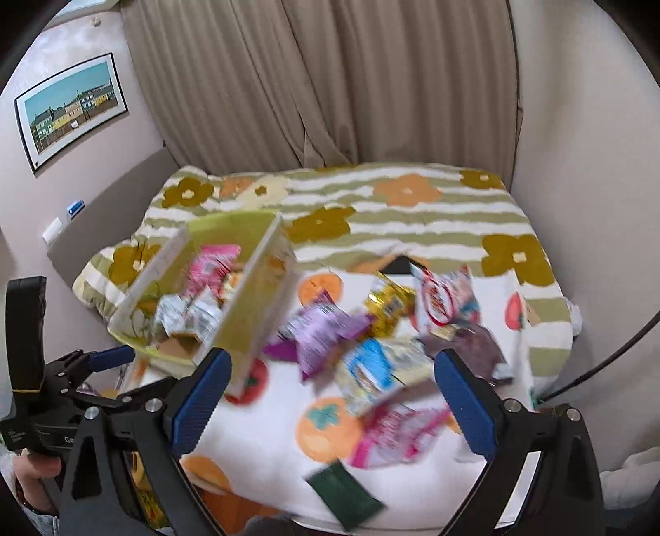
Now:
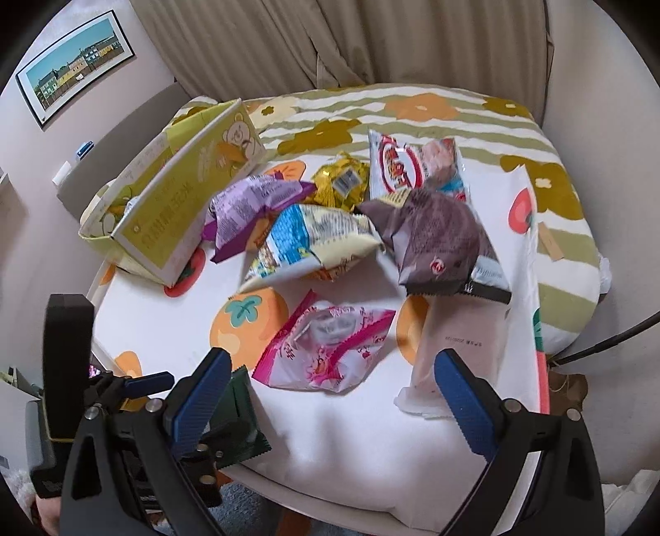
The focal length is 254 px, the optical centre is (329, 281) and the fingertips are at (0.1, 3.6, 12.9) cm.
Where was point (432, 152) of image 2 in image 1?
[461, 287]
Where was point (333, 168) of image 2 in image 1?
[381, 295]
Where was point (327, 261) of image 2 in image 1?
[409, 383]
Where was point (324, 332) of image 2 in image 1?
[411, 428]
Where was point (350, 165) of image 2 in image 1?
[395, 293]
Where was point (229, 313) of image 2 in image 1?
[312, 419]
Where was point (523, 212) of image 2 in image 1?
[515, 312]
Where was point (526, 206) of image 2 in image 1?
[517, 307]
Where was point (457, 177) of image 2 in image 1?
[474, 299]
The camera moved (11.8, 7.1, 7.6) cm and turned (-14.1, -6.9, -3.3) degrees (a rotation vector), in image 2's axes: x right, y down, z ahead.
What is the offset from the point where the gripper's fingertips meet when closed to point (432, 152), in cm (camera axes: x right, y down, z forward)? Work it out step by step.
Match in image 1: (461, 287)
Lens distortion: too large to triangulate
Depth ≈ 20.8 cm
Right of the camera ≈ 9.9 cm
Down from the camera ≈ -12.5 cm
From the fingertips = (right, down, depth) - fingertips = (9.9, -12.5, 20.8) - (0.1, 3.6, 12.9) = (9.8, -16.1, 7.9) cm
Would closing now pinch that exact spot? no
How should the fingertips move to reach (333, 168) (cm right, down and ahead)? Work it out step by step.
Match in image 1: (381, 295)
Lens distortion: small
Corrected for the turn = (381, 295) rotated by (14.1, 6.9, 3.3) degrees = (416, 235)
Disparity in x = 416 - 333 = 83 px
Pixels from centre = 416 - 329 = 87 px
Depth = (focal length × move right - pixels from centre × move ahead) / disparity = (254 × 11.8 - 87 × 7.6) / 83 = (2997.2 - 661.2) / 83 = 2336 / 83 = 28.1 cm
Right of the camera ≈ 0.4 cm
Down from the camera ≈ -13.5 cm
From the fingertips = (right, down, depth) - fingertips = (0.4, -13.5, 28.1) - (0.1, 3.6, 12.9) = (0.3, -17.1, 15.2) cm
Would closing now pinch that exact spot? no
